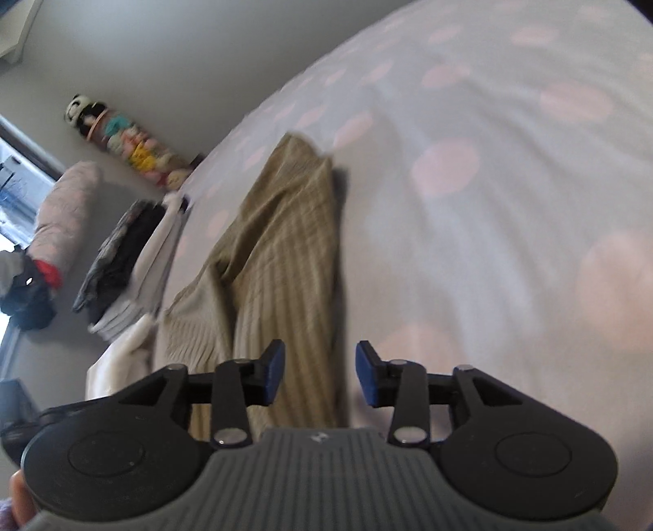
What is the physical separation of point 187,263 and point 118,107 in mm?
1954

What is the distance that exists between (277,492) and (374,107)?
17.52 inches

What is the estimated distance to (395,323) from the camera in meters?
0.208

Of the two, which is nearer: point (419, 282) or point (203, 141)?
point (419, 282)

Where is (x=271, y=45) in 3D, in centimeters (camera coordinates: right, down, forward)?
(-30.5, -129.3, 135.2)

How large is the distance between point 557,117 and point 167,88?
209.9 cm

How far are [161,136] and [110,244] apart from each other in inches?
69.26

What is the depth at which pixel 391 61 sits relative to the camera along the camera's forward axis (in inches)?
17.45

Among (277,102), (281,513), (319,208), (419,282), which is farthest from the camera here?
(277,102)

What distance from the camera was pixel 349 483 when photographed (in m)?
0.044

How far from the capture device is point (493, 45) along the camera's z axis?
0.926 feet

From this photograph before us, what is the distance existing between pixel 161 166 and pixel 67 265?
0.993 meters

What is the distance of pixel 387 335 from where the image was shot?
207mm

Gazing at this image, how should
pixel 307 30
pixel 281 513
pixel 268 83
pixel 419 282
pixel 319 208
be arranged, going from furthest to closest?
pixel 268 83 > pixel 307 30 > pixel 319 208 > pixel 419 282 > pixel 281 513

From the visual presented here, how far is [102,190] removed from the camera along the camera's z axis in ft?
5.202

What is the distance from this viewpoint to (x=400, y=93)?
0.358m

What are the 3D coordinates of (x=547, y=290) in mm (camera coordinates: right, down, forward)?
(131, 9, 146)

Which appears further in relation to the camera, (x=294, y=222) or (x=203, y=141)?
(x=203, y=141)

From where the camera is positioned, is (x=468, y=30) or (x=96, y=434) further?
(x=468, y=30)

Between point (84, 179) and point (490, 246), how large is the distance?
1967mm

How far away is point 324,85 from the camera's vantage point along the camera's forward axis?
592mm

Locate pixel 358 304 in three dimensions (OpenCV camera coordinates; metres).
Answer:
(0.026, 0.023, 0.237)

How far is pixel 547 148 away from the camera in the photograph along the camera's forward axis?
0.593 ft
